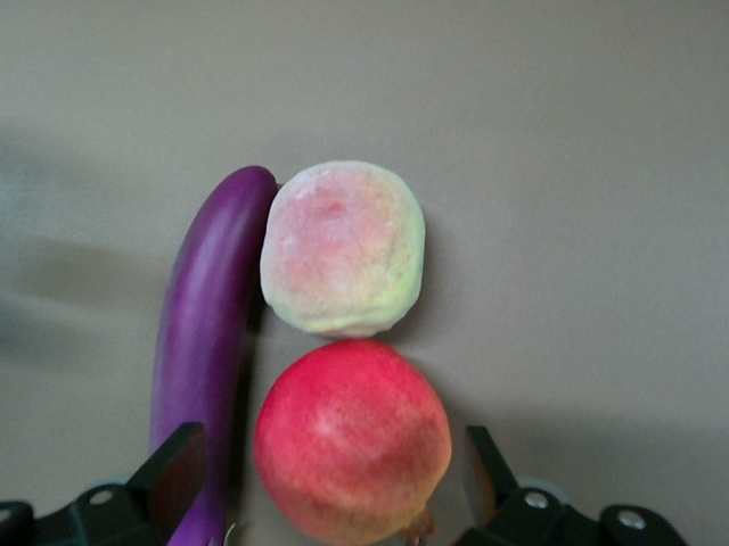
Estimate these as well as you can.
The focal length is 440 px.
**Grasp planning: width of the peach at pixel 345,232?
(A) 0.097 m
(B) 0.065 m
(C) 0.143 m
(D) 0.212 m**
B

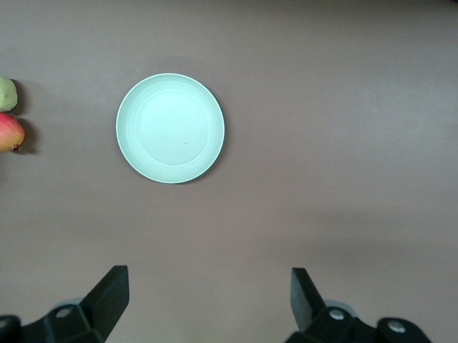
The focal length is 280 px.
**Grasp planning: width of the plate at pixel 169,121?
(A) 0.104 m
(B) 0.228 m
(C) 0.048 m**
B

